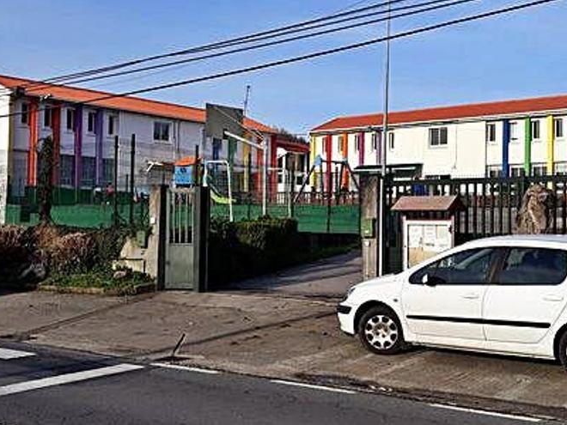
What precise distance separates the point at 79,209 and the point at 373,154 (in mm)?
30161

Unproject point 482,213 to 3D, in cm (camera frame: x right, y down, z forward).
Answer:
(325, 1, 1375)

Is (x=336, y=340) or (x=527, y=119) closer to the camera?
(x=336, y=340)

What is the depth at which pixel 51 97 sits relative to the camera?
50.0 m

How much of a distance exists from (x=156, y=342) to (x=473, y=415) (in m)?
5.84

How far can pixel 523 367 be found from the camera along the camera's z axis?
389 inches

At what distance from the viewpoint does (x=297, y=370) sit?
10249 mm

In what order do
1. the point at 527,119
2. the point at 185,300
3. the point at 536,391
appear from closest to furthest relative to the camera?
the point at 536,391 < the point at 185,300 < the point at 527,119

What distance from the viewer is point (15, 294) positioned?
59.0 ft

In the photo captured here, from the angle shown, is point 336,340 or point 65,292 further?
point 65,292

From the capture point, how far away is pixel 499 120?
50.2 meters

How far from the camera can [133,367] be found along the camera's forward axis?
10.3m

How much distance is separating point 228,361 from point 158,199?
728cm

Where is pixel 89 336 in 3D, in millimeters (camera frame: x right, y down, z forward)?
(-3006, 1920, 13117)

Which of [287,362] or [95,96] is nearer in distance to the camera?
[287,362]

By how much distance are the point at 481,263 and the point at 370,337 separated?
180cm

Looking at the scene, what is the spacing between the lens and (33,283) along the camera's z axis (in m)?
18.9

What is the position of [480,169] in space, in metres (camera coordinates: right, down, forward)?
(12.02, -2.62, 51.29)

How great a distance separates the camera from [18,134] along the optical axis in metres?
49.3

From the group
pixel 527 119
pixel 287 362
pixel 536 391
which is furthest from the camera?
pixel 527 119

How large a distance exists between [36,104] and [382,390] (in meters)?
45.0

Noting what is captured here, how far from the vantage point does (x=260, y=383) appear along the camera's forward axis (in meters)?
9.44

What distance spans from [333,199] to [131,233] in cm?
683
